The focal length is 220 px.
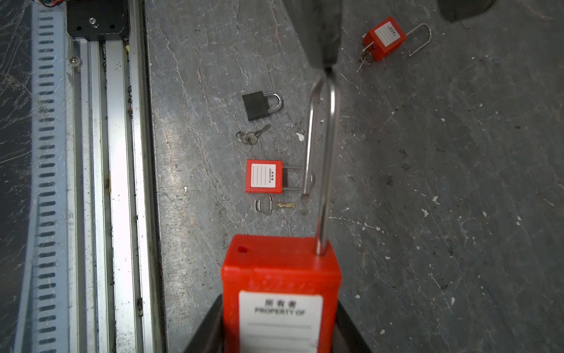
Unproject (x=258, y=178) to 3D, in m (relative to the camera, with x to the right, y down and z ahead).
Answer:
(-0.029, 0.003, 0.269)

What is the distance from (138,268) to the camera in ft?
0.863

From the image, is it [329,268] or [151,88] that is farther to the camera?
[151,88]

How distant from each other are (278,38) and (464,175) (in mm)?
326

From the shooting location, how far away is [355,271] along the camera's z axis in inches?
11.33

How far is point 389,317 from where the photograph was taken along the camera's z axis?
11.23 inches

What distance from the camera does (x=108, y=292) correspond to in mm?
252

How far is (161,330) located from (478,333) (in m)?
0.405

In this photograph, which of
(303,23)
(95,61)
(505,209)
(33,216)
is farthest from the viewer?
(505,209)

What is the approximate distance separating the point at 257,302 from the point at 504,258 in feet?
1.329

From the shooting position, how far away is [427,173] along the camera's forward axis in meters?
0.319

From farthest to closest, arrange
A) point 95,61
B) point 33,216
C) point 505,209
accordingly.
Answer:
point 505,209 > point 95,61 > point 33,216

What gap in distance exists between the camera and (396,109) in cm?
32.8

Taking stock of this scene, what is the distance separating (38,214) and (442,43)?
1.946 feet

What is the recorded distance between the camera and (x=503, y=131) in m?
0.343

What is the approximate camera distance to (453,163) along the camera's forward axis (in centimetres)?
32.6

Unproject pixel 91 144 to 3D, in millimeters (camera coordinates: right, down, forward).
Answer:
(-238, -37, 270)

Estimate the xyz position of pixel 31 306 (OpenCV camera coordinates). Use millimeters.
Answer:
(-280, 137, 237)

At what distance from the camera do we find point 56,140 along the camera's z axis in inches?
10.40

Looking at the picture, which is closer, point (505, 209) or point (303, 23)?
point (303, 23)

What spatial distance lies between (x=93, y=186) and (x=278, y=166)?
0.743 feet

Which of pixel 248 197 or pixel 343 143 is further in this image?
pixel 343 143

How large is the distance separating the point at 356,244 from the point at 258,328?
24.5 cm
